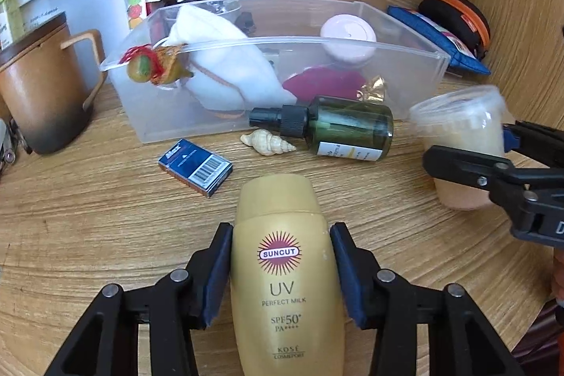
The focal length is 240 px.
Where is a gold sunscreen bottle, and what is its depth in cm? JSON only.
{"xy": [287, 305], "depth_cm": 8.0}
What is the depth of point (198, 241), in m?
0.124
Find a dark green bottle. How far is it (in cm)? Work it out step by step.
Pixel: (346, 128)
Opposite edges: (249, 116), (393, 134)
Size in pixels = sqrt((393 - 249)^2 + (134 - 116)^2) = 145 px
Real size: about 9.7 cm
Depth = focal length * real size / size in pixels = 240 * 9.7 / 145 = 16.1 cm
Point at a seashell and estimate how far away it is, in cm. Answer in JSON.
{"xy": [264, 142], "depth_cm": 16.3}
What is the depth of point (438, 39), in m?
0.280
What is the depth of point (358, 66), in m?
0.155
